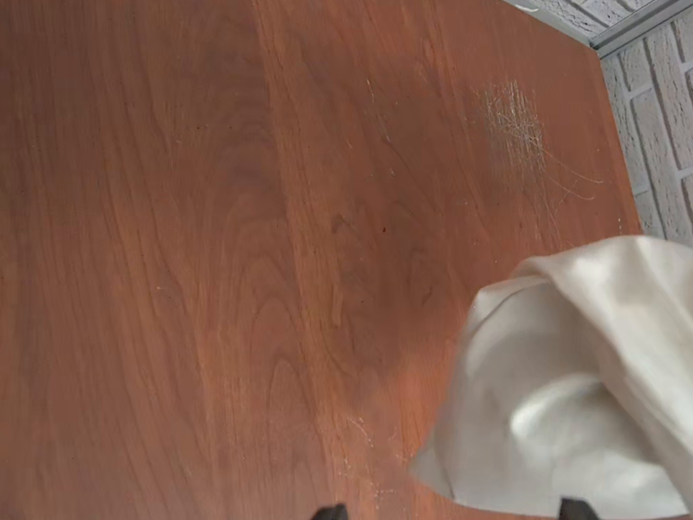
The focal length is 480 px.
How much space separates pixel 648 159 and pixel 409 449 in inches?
24.82

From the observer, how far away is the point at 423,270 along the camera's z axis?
0.401 meters

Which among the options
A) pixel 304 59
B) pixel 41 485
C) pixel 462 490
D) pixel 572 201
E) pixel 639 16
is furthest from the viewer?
pixel 639 16

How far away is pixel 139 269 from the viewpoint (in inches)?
11.48

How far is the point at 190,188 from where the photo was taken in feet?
1.035

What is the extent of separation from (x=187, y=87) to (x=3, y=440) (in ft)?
0.642

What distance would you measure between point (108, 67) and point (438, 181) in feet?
0.823

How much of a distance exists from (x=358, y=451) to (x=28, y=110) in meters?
0.257

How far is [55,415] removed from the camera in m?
0.260

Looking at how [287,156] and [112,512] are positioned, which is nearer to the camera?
[112,512]

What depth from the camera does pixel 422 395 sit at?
374 mm

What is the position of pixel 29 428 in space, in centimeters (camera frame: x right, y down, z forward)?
(-13.5, 7.0, 25.4)

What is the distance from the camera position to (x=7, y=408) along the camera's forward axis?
252 mm

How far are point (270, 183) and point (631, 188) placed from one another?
58.8 cm

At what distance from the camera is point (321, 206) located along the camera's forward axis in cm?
36.2

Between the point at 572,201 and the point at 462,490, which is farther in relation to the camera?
the point at 572,201

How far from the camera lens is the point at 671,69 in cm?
66.3

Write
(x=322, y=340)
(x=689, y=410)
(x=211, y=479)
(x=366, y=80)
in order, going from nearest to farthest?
(x=689, y=410) < (x=211, y=479) < (x=322, y=340) < (x=366, y=80)

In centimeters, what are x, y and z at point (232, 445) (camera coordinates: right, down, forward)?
(-5.9, 9.7, 29.6)

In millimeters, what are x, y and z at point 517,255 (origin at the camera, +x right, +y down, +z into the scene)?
(179, -4, 476)

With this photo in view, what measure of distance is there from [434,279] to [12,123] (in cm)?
27.7

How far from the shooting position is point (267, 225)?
1.102 feet

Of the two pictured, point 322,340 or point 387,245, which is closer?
point 322,340
